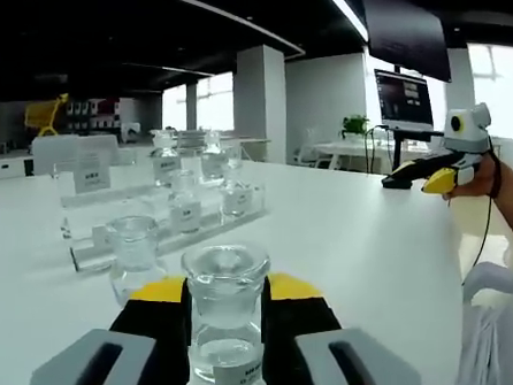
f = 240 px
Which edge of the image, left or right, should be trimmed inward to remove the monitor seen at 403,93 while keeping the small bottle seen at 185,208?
Right.

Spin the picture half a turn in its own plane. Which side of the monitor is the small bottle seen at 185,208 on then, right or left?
Right.

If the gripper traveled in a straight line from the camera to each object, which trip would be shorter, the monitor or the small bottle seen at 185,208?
The small bottle.

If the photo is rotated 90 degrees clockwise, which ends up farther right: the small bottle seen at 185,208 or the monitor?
The monitor.

